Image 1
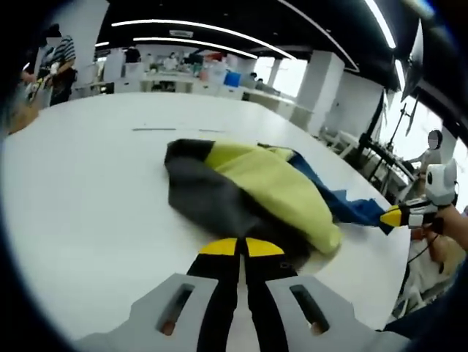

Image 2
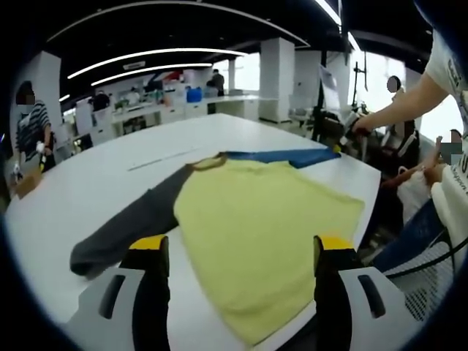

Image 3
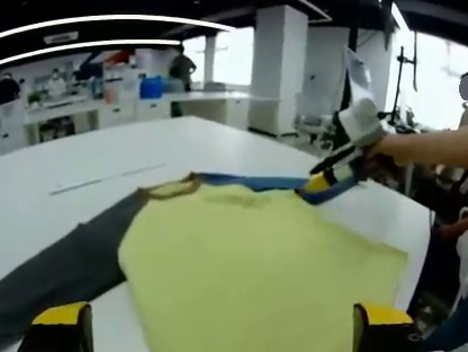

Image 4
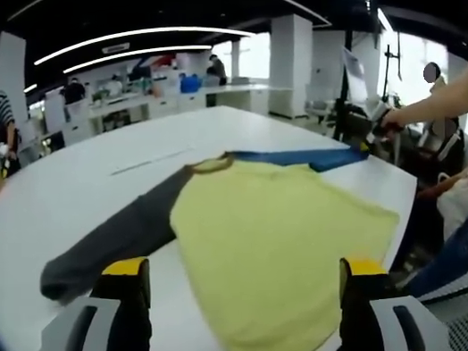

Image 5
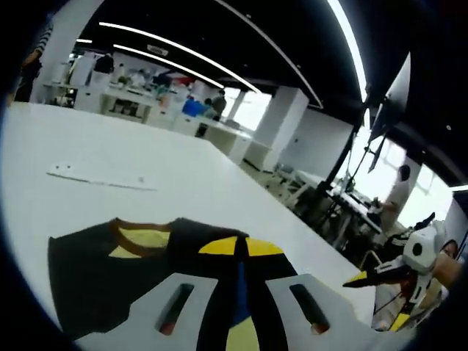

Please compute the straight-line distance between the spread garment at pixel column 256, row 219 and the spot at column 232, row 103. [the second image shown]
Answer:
Roughly 3224 millimetres in a straight line.
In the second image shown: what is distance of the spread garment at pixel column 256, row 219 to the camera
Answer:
It's roughly 275 millimetres from the lens.
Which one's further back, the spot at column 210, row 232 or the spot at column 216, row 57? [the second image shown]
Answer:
It would be the spot at column 216, row 57.
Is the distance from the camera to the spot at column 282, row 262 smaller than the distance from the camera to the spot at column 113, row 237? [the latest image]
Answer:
yes
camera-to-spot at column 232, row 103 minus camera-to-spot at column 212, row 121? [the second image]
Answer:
The gap is 2128 millimetres.
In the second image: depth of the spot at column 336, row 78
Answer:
Estimated at 3187 millimetres.
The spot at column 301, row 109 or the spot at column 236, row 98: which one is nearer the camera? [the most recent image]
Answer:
The spot at column 301, row 109 is the nearer one.
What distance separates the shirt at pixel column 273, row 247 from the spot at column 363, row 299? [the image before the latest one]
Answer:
The distance is about 197 millimetres.
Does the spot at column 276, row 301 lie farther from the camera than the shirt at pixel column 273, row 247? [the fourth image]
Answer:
no
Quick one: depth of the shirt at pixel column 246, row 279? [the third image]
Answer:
Roughly 257 millimetres from the viewpoint.
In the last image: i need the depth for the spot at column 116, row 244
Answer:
I'd say 156 millimetres.
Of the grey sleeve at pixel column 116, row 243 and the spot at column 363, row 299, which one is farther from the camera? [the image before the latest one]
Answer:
I think the grey sleeve at pixel column 116, row 243.
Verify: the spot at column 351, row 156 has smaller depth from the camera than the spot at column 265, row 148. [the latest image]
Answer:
yes
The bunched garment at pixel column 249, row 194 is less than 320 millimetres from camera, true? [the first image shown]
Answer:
yes
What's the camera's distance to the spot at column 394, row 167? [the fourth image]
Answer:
461 millimetres or so.
